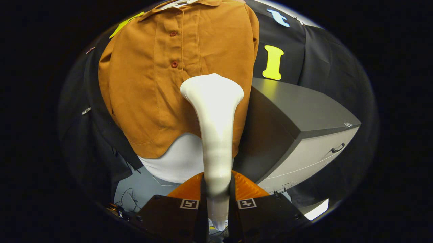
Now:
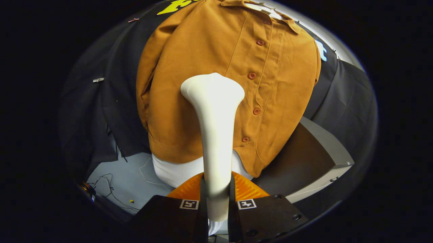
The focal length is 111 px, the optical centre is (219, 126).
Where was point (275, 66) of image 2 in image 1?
[195, 46]
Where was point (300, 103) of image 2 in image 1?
[243, 68]
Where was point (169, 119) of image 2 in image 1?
[132, 124]
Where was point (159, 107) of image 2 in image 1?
[123, 117]
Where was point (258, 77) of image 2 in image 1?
[180, 62]
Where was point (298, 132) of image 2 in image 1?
[254, 98]
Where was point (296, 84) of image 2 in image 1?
[227, 51]
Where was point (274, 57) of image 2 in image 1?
[191, 39]
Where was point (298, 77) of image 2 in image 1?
[227, 43]
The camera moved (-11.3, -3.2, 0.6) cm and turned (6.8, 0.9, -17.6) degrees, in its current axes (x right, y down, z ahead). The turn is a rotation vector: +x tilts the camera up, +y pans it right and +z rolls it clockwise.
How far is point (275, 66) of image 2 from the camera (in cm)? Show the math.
Match in image 1: (195, 46)
Lens distortion: too large to triangulate
Depth ~ 17.6 cm
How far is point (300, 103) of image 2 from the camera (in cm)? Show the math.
Match in image 1: (243, 68)
Lens distortion: too large to triangulate
Depth ~ 21.0 cm
